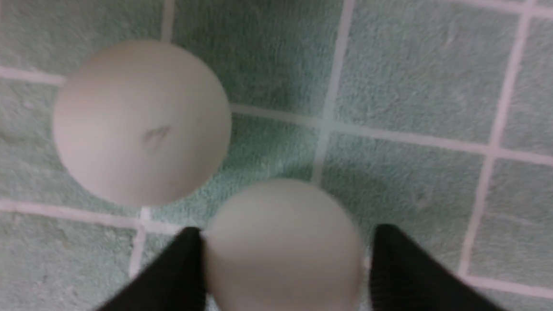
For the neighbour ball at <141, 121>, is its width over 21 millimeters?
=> yes
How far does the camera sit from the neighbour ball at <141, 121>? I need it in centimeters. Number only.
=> 8.8
